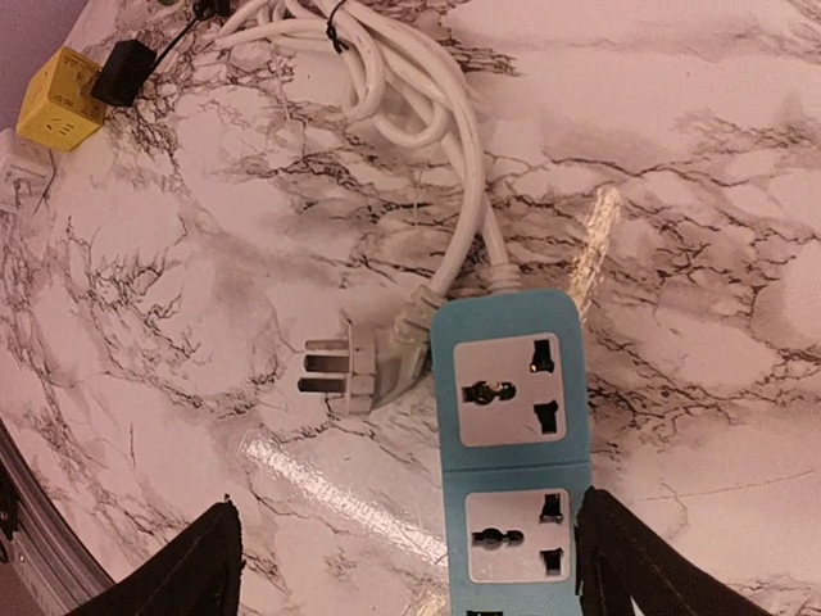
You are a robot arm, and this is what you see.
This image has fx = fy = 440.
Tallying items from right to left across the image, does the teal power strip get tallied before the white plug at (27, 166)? yes
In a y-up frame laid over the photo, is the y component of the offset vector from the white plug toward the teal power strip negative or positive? negative
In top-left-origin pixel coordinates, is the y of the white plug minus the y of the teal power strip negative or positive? negative
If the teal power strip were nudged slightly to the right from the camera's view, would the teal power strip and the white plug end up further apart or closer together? further apart
